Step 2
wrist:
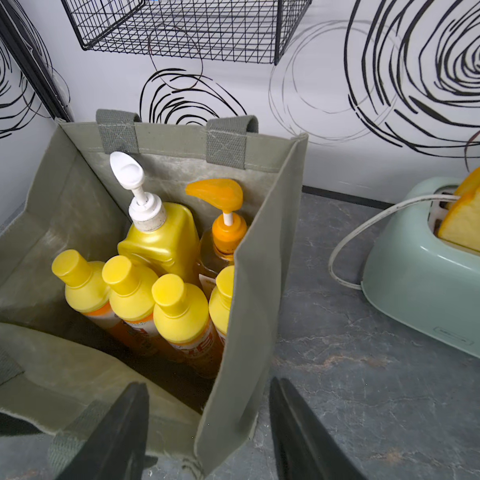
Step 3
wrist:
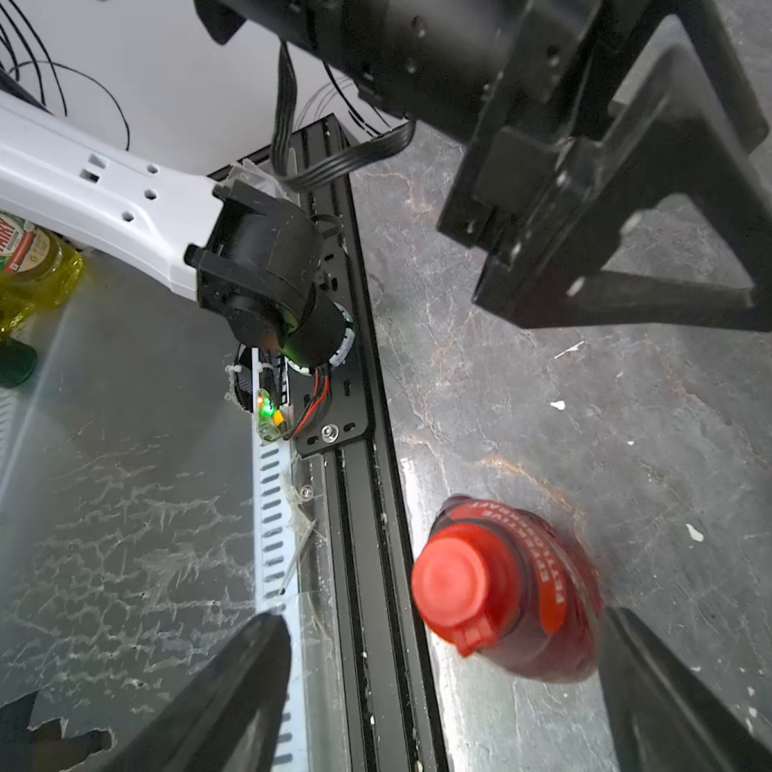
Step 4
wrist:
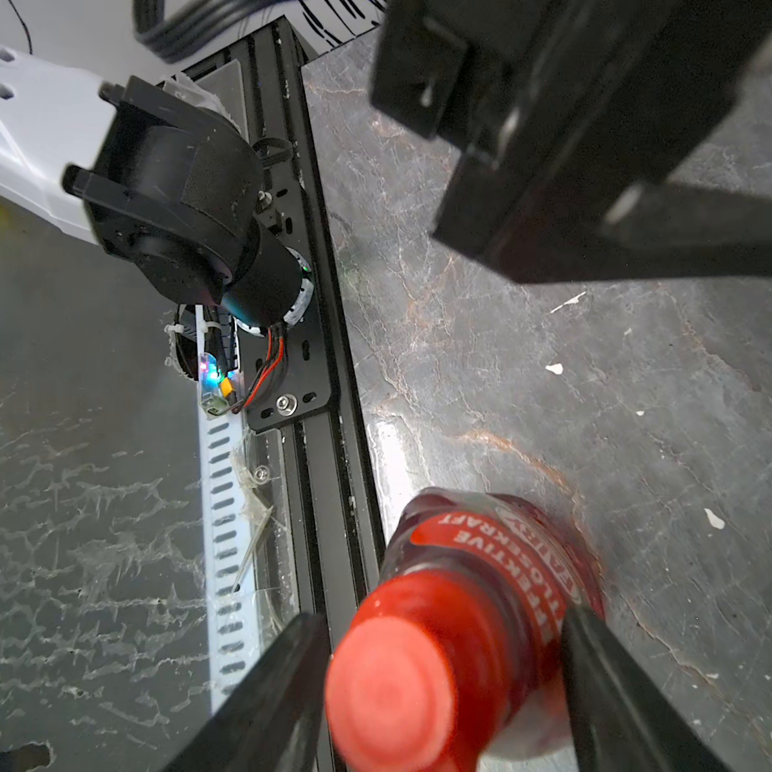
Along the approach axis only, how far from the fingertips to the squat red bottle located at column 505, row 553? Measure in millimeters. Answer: About 14 millimeters.
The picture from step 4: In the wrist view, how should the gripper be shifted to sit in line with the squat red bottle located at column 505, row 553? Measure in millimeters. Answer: Right by 15 millimeters and up by 7 millimeters.
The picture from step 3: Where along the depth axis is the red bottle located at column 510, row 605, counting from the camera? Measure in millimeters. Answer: About 117 millimeters.
